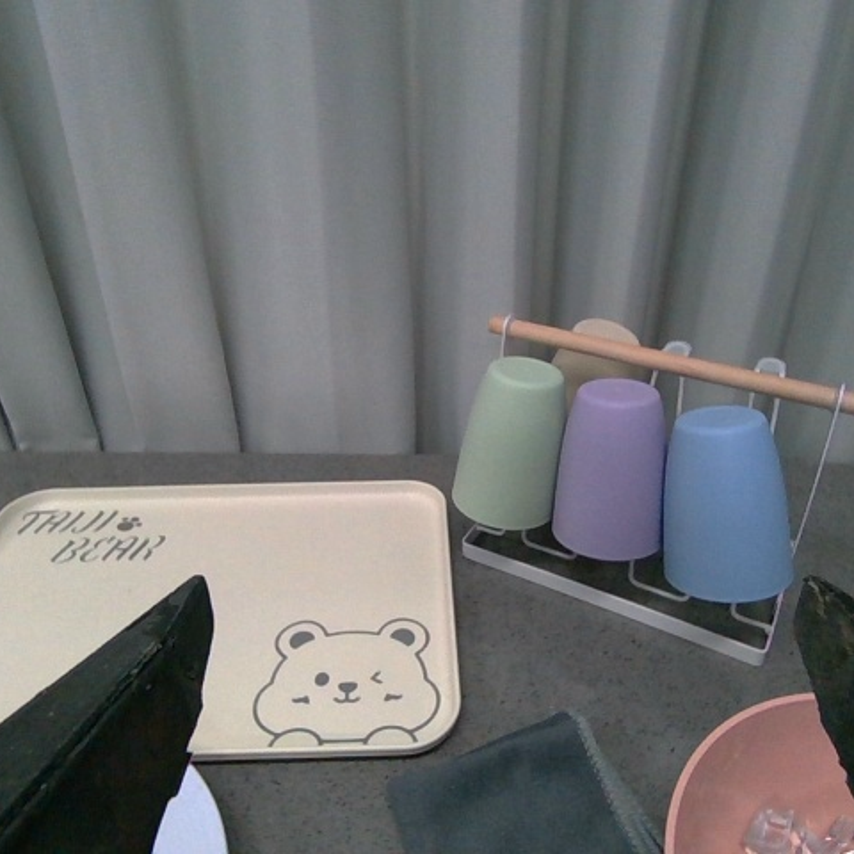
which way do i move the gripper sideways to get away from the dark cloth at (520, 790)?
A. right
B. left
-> B
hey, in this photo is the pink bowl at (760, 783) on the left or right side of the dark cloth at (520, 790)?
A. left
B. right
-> B
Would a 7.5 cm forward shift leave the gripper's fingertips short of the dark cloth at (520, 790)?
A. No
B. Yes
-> B
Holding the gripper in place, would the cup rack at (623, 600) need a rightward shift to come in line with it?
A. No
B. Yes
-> A
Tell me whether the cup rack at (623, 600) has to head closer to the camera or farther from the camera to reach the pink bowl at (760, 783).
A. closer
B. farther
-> A
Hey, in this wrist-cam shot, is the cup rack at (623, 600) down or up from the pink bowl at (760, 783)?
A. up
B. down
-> A
